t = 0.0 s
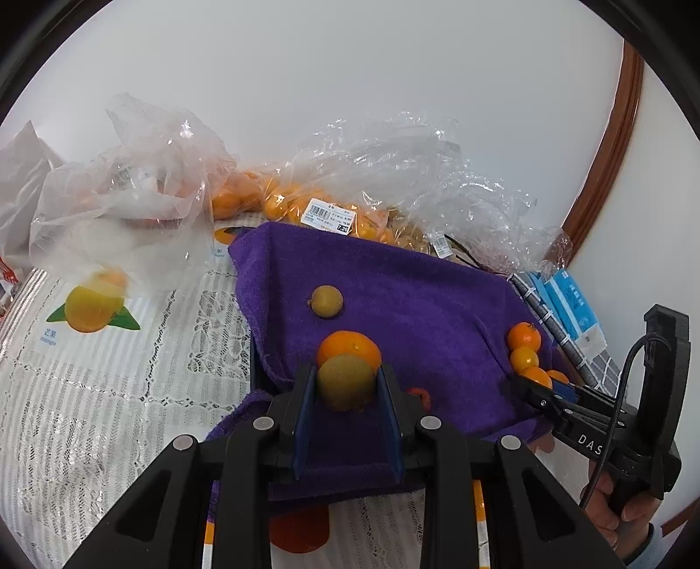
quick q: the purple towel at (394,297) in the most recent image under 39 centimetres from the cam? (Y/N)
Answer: Y.
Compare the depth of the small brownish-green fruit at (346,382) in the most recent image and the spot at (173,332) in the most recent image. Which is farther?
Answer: The spot at (173,332) in the most recent image.
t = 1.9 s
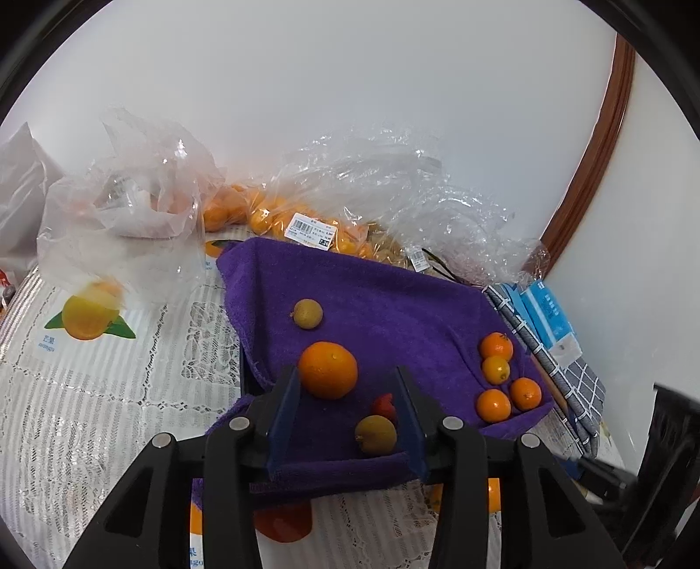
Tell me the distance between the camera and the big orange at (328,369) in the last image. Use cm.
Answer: About 16.8 centimetres.
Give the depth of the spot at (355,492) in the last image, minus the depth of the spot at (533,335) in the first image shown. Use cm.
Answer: -11.0 centimetres.
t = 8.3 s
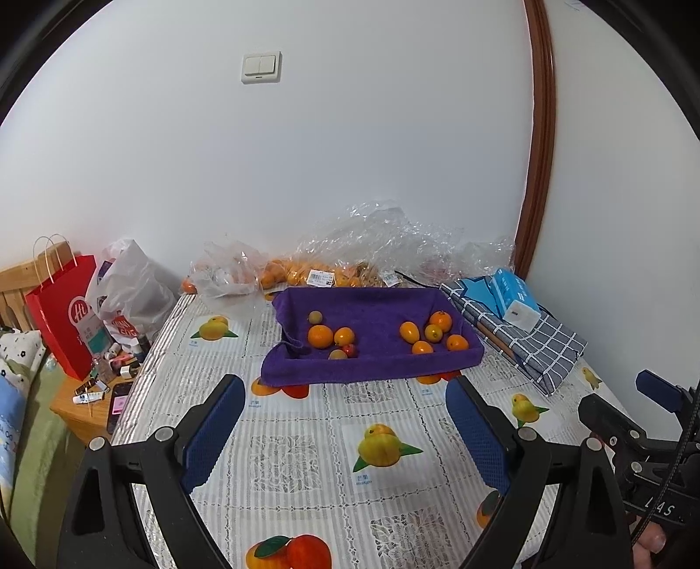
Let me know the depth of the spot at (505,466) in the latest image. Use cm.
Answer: About 5.8 centimetres.
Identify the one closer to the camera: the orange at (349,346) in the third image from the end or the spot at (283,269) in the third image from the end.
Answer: The orange at (349,346) in the third image from the end.
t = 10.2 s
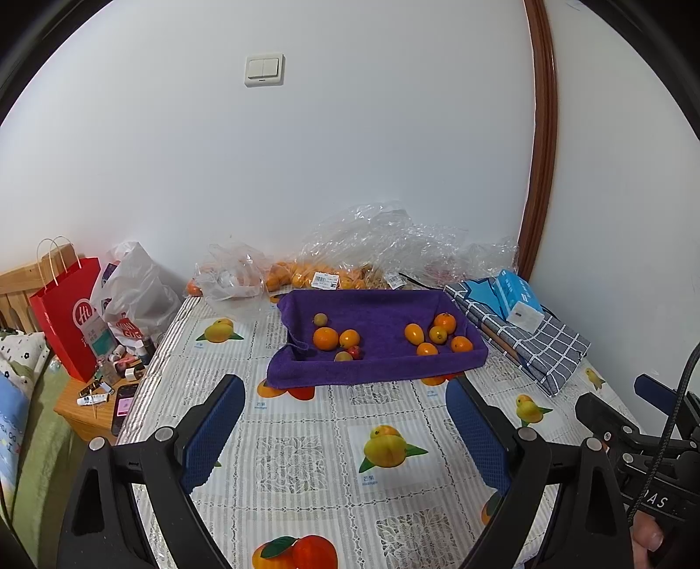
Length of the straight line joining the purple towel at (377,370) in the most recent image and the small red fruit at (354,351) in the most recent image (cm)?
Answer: About 5.1 centimetres.
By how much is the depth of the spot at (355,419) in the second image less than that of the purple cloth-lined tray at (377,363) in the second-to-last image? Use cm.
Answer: 19.7 centimetres.
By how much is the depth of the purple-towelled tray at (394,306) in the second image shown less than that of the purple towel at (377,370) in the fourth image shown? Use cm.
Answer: 7.2 centimetres.
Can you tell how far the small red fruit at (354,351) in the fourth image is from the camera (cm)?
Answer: About 41.1 centimetres.
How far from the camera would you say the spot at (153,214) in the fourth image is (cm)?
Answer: About 54.3 centimetres.
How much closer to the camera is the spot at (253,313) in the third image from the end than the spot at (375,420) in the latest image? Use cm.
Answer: 15.0 centimetres.
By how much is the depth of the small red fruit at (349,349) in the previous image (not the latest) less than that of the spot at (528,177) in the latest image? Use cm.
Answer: 22.6 centimetres.
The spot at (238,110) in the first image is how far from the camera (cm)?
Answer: About 27.2 centimetres.
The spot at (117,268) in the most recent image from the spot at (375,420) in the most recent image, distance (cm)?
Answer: About 58.4 centimetres.
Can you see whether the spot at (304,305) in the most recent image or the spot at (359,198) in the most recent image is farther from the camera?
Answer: The spot at (359,198) in the most recent image.
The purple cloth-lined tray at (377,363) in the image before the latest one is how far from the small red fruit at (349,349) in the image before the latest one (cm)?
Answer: About 5.5 centimetres.
